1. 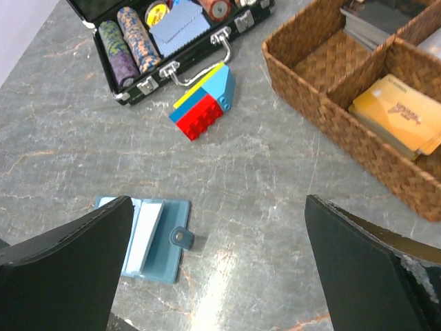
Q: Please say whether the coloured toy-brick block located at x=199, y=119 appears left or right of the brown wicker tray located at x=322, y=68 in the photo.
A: left
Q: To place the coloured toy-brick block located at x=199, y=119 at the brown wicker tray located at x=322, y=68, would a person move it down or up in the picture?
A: up
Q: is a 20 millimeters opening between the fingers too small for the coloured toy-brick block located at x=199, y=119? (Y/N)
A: Y
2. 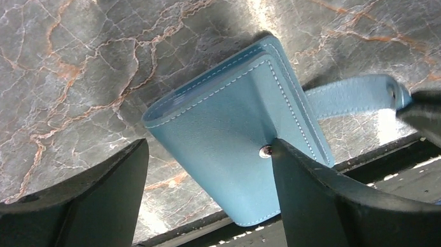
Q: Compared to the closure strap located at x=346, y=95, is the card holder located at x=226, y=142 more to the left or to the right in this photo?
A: left
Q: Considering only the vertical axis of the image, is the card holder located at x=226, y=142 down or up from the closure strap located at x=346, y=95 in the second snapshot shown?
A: down
